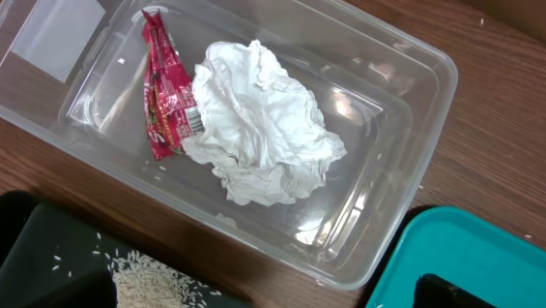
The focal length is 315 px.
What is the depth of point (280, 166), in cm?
29.6
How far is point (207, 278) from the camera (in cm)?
31.1
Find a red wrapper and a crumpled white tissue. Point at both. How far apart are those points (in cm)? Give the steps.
Red wrapper: at (160, 88), depth ≈ 30.0 cm
Crumpled white tissue: at (260, 120), depth ≈ 29.2 cm
Difference across the image ≈ 10.1 cm
Depth difference = 30.0 − 29.2 = 0.8 cm
Distance = √(difference across the image² + depth difference²) = √(10.1² + 0.8²) = 10.1 cm
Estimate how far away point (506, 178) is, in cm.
32.7
